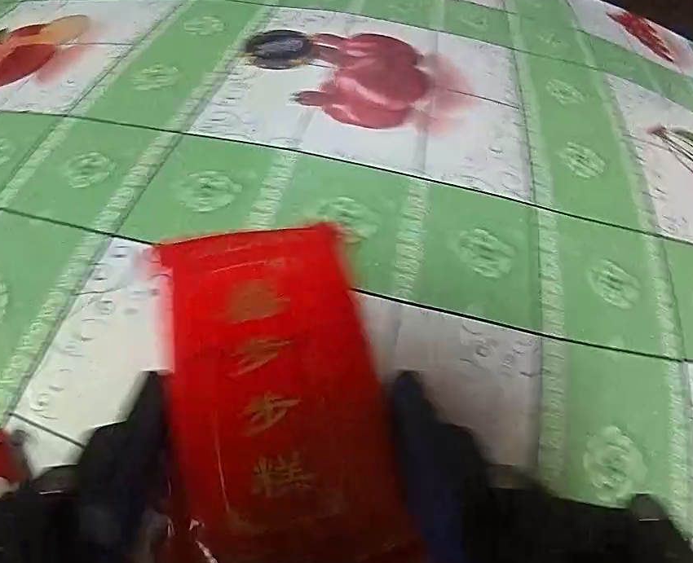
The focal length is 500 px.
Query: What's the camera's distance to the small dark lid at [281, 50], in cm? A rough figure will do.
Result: It's about 23 cm away.
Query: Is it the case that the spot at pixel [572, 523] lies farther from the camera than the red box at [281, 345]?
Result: No.
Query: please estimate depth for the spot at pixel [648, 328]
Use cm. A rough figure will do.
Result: The camera is 15 cm from the spot at pixel [648, 328].
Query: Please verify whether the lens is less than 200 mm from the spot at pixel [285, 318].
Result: Yes.
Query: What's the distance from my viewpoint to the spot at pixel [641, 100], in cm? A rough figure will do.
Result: The depth is 25 cm.
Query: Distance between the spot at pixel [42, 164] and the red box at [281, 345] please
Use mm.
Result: Approximately 136 mm.
